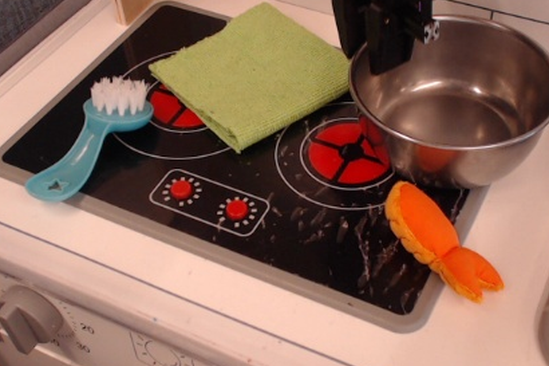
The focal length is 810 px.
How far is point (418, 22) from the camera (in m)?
0.434
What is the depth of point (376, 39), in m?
0.459
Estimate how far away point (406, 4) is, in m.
0.448
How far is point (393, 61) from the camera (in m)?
0.480
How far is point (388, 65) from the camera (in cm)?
48.0
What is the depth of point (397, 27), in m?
0.454
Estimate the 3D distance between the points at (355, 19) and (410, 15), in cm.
5.5
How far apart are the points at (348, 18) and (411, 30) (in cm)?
5.4
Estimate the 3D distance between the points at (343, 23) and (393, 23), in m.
0.044
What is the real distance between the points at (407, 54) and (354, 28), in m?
0.036
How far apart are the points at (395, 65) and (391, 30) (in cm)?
3.4
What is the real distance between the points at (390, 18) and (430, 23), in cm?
2.5
